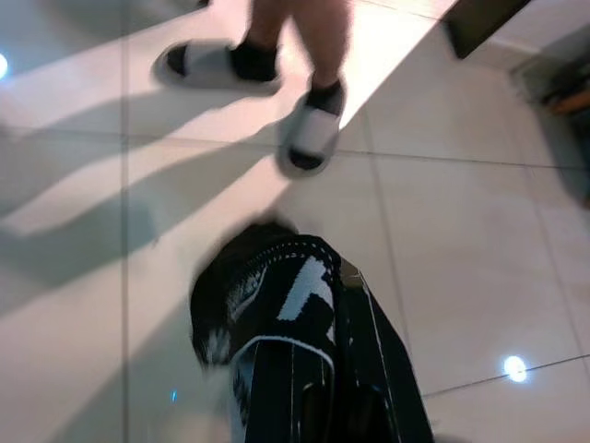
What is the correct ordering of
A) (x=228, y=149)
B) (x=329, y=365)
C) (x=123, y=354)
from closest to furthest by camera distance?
(x=329, y=365), (x=123, y=354), (x=228, y=149)

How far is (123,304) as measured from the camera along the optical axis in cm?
64.7

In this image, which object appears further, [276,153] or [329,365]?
[276,153]

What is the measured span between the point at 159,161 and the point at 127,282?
0.778 ft

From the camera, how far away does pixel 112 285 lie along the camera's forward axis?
2.127 ft

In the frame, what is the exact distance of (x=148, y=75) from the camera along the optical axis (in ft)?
2.52

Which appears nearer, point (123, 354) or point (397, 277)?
point (123, 354)

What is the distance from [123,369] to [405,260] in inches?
24.35

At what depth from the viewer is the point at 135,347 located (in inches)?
25.02

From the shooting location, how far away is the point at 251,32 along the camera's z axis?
28.84 inches

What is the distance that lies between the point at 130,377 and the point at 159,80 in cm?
57.1

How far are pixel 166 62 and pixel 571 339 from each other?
1232 millimetres

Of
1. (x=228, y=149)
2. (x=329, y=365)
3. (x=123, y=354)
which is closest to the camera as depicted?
(x=329, y=365)

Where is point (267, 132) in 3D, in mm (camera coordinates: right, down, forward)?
(-67, -197, 838)

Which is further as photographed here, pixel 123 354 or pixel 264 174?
pixel 264 174

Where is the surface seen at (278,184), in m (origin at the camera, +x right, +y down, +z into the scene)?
(-0.041, -0.079, 0.814)

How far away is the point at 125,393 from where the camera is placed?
61.4cm

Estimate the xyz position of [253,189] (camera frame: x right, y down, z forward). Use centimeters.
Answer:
(-9.4, -6.5, 78.6)

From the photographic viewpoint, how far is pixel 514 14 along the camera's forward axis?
0.99 metres

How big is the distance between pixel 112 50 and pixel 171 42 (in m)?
0.12

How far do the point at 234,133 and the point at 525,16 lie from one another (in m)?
0.86

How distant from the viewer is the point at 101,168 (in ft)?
2.25

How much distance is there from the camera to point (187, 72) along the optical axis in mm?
763
